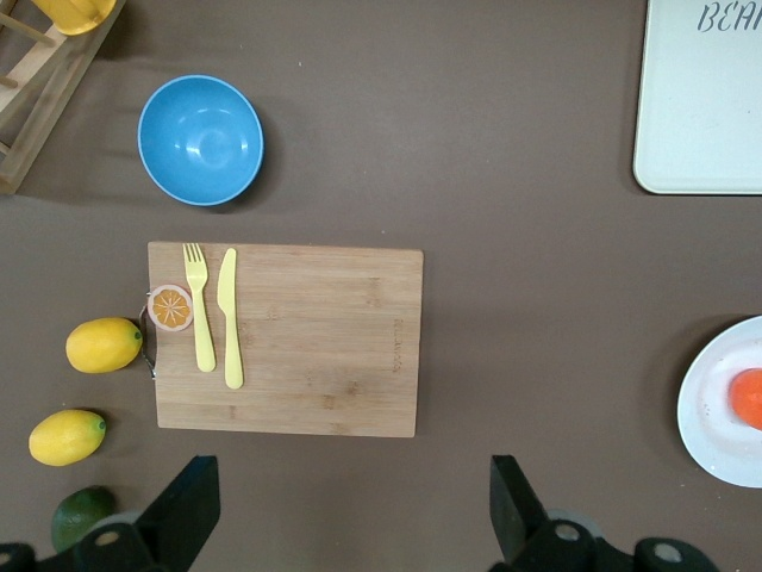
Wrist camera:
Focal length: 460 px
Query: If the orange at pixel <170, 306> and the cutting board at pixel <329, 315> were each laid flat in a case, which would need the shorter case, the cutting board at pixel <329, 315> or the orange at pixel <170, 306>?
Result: the orange
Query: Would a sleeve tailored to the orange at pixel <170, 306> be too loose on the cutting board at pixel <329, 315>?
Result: no
